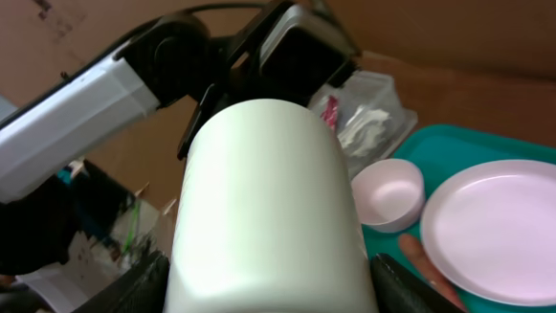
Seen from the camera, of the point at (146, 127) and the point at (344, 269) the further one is the point at (146, 127).
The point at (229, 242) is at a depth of 76 millimetres.
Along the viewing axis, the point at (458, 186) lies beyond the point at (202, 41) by 200 millimetres.
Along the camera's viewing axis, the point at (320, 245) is 78 millimetres out.
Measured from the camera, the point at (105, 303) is 62 millimetres away.
